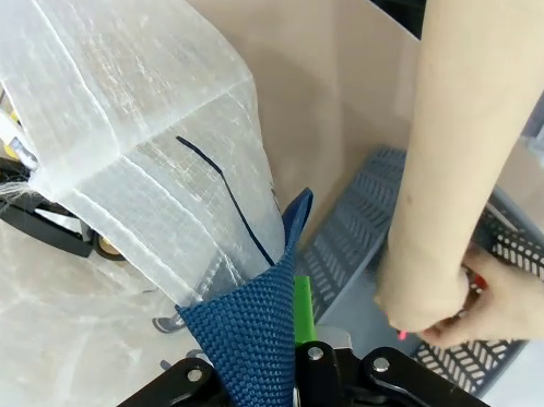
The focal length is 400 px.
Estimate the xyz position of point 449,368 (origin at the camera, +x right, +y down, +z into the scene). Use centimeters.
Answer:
(18.8, 16.9, 36.4)

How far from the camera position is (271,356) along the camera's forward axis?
0.309ft

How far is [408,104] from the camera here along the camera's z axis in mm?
377

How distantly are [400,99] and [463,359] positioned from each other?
270 millimetres

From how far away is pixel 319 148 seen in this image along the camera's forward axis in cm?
38.1

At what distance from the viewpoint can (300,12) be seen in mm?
356

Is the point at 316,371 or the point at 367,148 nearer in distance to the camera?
the point at 316,371

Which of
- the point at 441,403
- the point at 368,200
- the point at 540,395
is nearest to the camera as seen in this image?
the point at 441,403

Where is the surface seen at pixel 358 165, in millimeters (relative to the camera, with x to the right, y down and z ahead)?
(86, -38, 385)

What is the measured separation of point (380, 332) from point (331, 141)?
209 millimetres

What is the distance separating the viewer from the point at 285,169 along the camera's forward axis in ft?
1.26

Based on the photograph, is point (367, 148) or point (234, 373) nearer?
point (234, 373)

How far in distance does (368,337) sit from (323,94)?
256 mm

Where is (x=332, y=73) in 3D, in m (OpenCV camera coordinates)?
(0.059, -0.125, 0.368)

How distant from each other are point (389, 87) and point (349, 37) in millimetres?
63

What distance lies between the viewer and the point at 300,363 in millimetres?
99

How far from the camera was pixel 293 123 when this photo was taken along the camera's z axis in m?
0.38

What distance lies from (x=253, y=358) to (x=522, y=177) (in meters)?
0.43

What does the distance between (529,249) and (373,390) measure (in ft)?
1.01

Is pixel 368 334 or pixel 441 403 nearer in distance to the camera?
pixel 441 403

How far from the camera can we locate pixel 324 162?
384 mm

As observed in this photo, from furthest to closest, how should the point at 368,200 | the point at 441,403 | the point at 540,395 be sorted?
the point at 540,395 → the point at 368,200 → the point at 441,403

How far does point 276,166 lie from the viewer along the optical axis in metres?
0.38
